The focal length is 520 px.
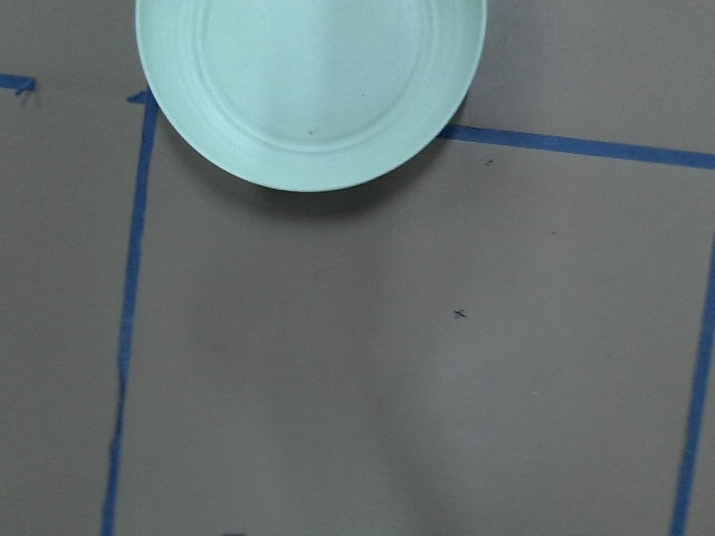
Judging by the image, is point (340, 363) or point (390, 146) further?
point (340, 363)

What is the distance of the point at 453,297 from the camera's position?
36.3cm

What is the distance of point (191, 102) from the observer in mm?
352

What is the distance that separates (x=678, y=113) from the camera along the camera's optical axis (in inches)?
13.67

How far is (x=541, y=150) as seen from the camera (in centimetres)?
35.5

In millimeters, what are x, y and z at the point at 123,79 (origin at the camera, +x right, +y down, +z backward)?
(-170, -135, -373)

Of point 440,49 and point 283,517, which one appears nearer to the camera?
point 440,49

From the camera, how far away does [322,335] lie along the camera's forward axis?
371 millimetres

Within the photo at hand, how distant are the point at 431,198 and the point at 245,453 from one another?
230 mm

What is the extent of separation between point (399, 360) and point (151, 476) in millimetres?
205

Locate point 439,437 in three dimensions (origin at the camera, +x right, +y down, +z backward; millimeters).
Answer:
(57, 122, -368)

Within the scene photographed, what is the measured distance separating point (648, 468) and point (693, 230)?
0.167 meters

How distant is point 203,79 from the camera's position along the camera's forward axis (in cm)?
35.7

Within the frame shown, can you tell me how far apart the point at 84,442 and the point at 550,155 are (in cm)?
39.8

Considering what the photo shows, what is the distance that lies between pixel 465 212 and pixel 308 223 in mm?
110

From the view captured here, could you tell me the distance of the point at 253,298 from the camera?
1.225ft

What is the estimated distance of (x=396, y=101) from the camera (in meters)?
0.353

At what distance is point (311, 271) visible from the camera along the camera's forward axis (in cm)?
37.0

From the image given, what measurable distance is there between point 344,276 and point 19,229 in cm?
24.6

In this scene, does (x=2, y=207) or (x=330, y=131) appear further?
(x=2, y=207)

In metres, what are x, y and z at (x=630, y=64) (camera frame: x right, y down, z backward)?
(0.183, -0.137, -0.348)
